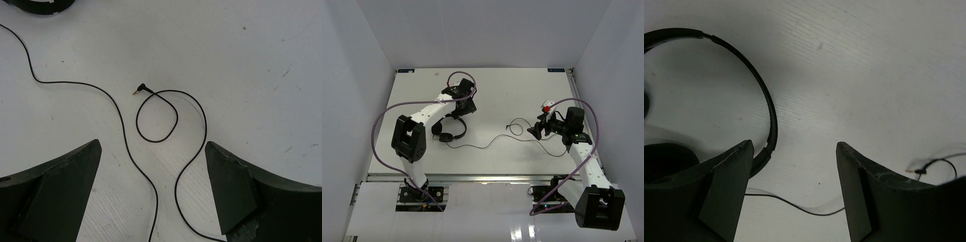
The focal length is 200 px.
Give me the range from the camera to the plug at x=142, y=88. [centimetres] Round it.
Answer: 30
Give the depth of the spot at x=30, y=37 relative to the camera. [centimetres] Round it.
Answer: 34
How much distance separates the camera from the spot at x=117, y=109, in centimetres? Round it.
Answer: 31
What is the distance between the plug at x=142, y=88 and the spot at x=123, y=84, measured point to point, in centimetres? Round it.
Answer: 4
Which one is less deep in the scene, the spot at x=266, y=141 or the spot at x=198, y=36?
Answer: spot at x=266, y=141
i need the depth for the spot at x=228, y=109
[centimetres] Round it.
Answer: 32
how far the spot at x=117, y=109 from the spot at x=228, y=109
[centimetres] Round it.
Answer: 18
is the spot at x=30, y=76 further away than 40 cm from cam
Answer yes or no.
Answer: No.
